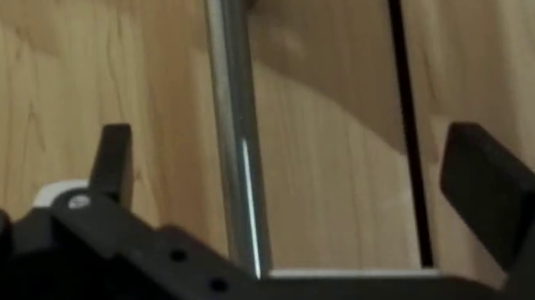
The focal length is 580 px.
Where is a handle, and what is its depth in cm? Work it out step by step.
Pixel: (230, 63)
Opposite edges: (210, 65), (250, 61)
Size in the image = sqrt((250 - 210)^2 + (65 - 61)^2) = 40 px
Actual size ≈ 1.1 cm
Distance from the camera = focal length * actual size / size in the image = 580 * 1.1 / 40 = 15.9 cm
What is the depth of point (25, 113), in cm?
22.2
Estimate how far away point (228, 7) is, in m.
0.163
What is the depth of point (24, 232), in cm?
11.3
